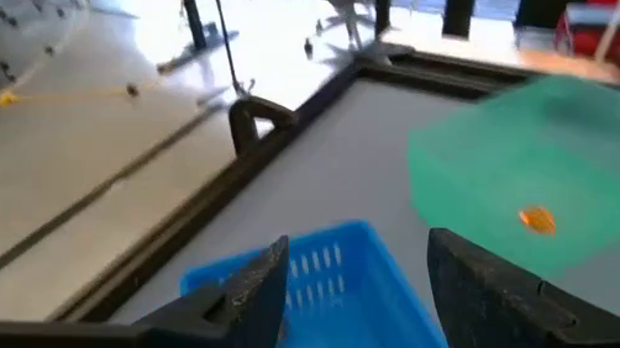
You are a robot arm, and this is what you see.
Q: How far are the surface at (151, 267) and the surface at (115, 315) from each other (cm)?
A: ~3.8 centimeters
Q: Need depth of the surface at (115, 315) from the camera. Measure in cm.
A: I'd say 26.5 centimeters.
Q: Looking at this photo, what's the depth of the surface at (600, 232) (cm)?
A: It's roughly 25.7 centimeters from the lens.
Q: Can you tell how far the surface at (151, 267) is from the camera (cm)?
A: It's 28.6 centimeters away.
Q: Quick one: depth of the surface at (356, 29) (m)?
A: The depth is 2.696 meters.
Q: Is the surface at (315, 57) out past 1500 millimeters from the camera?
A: Yep
